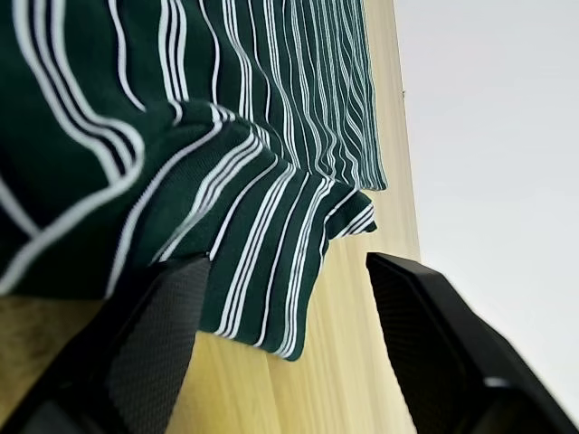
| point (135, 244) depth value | 8.6 cm |
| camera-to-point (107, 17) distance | 8.0 cm |
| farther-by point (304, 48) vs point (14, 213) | 14.7 cm |
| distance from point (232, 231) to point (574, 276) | 74.0 cm |
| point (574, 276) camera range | 54.4 cm |
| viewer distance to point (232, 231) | 12.2 cm |
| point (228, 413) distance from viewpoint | 12.4 cm |
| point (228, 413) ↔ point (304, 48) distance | 24.4 cm |
